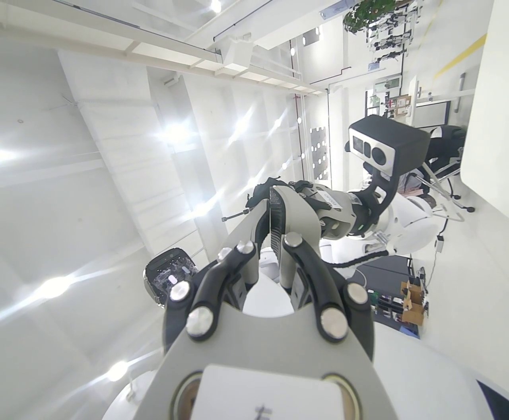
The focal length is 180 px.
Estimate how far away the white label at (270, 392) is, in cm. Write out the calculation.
Real size ≈ 3.5 cm
Edge pixels: (198, 392), (340, 392)
Apparent size = 340 − 198 = 142 px
Depth = focal length × real size ÷ apparent size = 180 × 3.5 ÷ 142 = 4.4 cm
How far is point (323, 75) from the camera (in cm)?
687.5
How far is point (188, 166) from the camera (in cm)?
503.1
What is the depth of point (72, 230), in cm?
359.8
